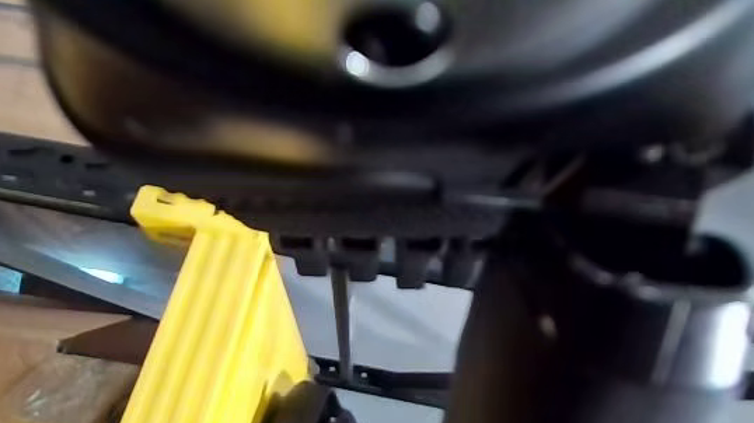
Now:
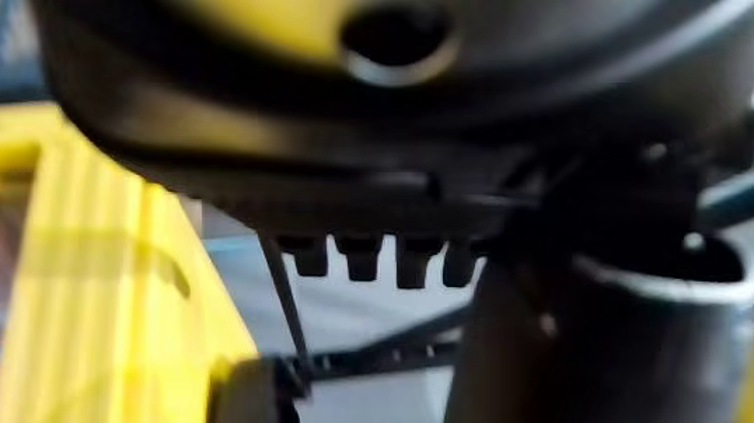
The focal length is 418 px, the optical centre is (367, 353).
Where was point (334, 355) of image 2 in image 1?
[374, 370]
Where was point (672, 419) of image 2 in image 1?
on the gripper
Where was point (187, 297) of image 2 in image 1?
[265, 352]
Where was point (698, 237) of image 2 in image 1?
on the gripper
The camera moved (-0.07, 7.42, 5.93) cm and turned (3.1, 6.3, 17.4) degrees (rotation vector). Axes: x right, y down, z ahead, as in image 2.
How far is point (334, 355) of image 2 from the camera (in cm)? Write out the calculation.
In image 1: (374, 370)
Lens distortion: small
With the camera's turn undone = (374, 370) rotated by (-3.1, -6.3, -17.4) degrees = (337, 397)
Disparity in y = 397 - 355 = 42 px
Pixels from centre = 397 - 353 = 44 px
Depth = (focal length * move down - pixels from centre * move ahead) / disparity = (418 * 7.42 - 44 * 5.93) / 42 = (3101.56 - 260.92) / 42 = 2840.64 / 42 = 67.6 cm
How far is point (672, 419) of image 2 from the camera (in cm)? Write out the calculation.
In image 1: it moves with the camera, so can't triangulate
Depth by eye: about 4.8 cm
